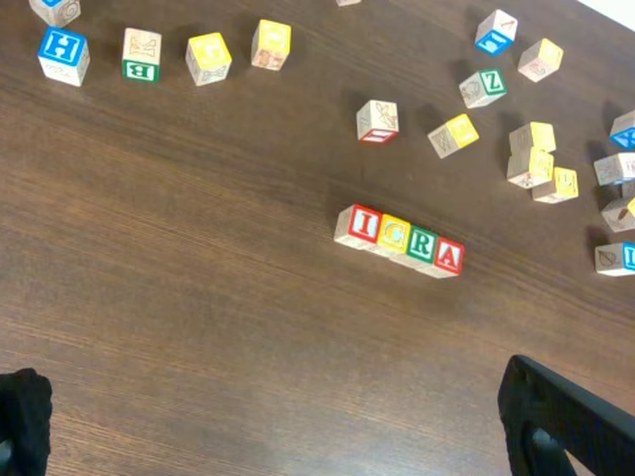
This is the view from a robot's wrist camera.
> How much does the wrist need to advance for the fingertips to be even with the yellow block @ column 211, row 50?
34.3cm
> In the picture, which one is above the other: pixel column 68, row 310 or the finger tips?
Pixel column 68, row 310
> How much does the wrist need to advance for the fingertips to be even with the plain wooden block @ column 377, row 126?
35.0cm
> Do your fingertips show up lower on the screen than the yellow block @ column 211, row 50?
Yes
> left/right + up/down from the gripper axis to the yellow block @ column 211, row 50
Left: 4.6cm; up: 5.5cm
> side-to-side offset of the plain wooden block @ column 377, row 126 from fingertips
Right: 11.1cm
